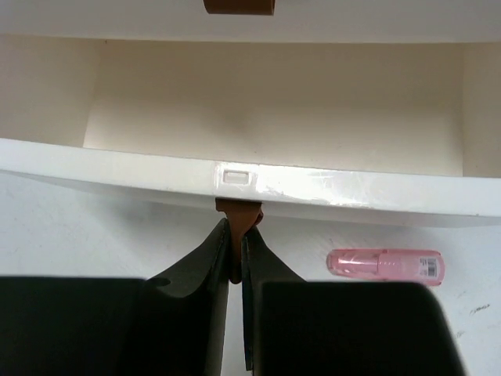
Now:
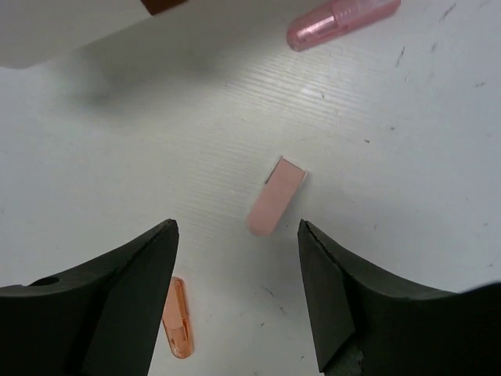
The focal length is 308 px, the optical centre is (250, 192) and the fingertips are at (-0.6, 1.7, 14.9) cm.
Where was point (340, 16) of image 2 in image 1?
[383, 264]
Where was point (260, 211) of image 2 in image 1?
out of view
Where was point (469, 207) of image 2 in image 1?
out of view
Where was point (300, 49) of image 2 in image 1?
[335, 273]
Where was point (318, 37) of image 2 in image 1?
[356, 273]
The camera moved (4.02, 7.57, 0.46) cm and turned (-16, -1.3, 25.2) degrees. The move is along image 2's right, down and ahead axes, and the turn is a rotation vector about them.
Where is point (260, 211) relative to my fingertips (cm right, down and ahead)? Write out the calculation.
Same point in image 1: out of view, so can't triangulate
Depth by eye: about 23.1 cm
Right of the camera = (x - centre x) * depth / focal length = (260 - 250) * 23.1 / 308 = 0.8 cm
Down from the camera = (y - centre y) * depth / focal length = (211 - 192) * 23.1 / 308 = 1.4 cm
Offset = (right, down, depth) - fingertips = (0.8, 1.4, 23.1) - (-0.6, 1.7, 14.9) = (1.4, -0.3, 8.2) cm
Between the fingers? no
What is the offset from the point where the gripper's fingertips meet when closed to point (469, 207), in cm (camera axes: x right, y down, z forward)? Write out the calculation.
Same point in image 1: out of view, so can't triangulate
Depth by eye: about 25.3 cm
Right of the camera: about 18.2 cm
Down from the camera: about 1.3 cm
Offset = (right, down, depth) - fingertips = (18.2, 1.3, 25.3) - (-0.6, 1.7, 14.9) = (18.8, -0.4, 10.4) cm
Between the fingers? no
